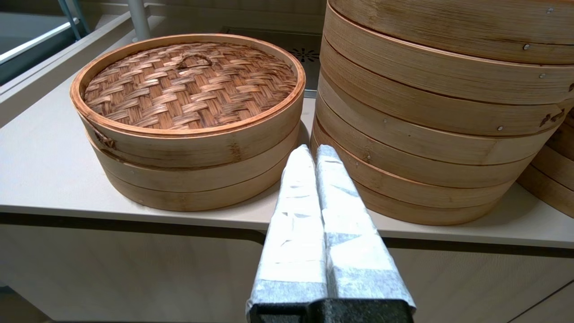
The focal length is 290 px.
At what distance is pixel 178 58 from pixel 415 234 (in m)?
0.367

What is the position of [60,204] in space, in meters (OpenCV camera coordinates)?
(-0.246, 0.042, 0.308)

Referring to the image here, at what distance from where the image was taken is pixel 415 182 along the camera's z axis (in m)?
0.278

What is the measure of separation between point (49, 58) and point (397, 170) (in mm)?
621

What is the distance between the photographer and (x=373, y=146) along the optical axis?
10.85 inches

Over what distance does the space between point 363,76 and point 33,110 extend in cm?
47.7

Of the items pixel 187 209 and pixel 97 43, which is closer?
pixel 187 209

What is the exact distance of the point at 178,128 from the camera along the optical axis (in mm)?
290

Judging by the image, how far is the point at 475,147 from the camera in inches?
9.51

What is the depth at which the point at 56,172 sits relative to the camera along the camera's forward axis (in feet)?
1.115

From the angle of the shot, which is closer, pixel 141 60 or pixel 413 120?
pixel 413 120

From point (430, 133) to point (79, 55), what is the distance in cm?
62.5

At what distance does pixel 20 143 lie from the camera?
37.2cm

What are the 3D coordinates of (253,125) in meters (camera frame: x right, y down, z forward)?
(-0.035, -0.037, 0.271)

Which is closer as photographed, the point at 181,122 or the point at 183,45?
the point at 181,122

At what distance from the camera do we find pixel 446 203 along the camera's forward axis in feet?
0.953

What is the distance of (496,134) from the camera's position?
0.233 meters
